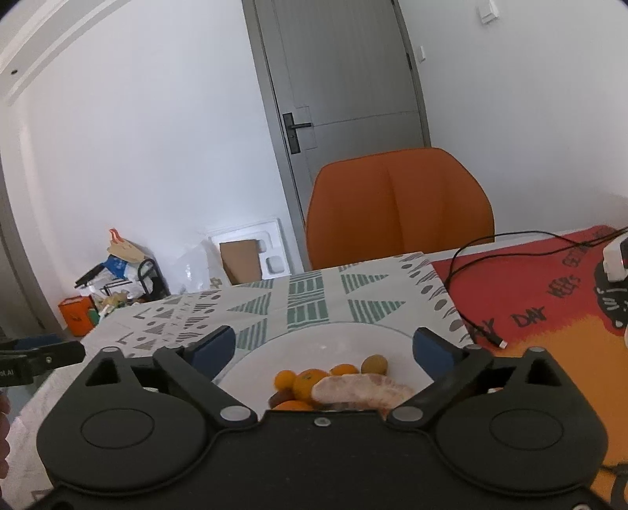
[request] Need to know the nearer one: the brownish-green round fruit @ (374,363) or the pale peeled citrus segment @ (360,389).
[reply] pale peeled citrus segment
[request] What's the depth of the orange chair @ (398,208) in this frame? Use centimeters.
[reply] 74.3
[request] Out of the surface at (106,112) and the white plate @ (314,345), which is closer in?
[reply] white plate @ (314,345)
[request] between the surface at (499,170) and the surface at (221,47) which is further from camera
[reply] surface at (221,47)
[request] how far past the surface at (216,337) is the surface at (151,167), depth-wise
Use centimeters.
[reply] 146.0
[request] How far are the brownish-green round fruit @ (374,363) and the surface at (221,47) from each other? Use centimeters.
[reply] 180.9
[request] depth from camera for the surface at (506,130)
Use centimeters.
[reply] 80.1
